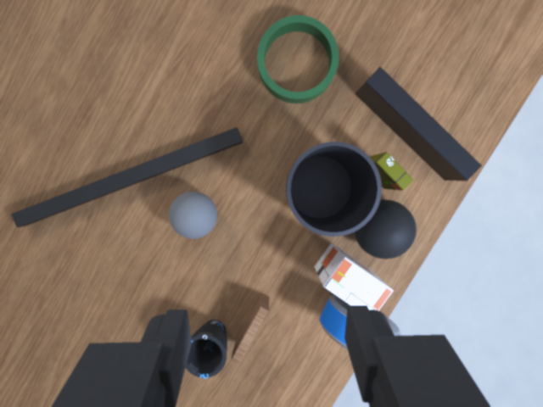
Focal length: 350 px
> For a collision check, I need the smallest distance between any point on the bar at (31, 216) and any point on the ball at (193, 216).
3.5 centimetres
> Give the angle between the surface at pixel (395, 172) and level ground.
0°
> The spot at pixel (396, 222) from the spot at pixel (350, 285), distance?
8.0 centimetres
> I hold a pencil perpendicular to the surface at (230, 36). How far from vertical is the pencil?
0°
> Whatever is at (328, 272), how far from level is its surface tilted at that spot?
89°
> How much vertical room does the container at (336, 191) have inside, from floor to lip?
9.7 centimetres
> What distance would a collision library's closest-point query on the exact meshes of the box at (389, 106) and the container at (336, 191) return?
6.6 centimetres
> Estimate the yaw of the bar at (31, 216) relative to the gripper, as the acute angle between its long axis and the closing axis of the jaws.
20°
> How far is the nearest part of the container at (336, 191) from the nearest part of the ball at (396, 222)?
0.8 centimetres
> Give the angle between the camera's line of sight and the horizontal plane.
86°
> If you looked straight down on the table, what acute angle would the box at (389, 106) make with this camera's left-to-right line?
43°
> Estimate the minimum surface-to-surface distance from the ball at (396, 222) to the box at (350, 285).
1.5 centimetres
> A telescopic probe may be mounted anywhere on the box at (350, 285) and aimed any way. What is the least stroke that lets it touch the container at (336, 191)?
2.6 centimetres
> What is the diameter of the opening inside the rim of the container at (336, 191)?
7.9 centimetres
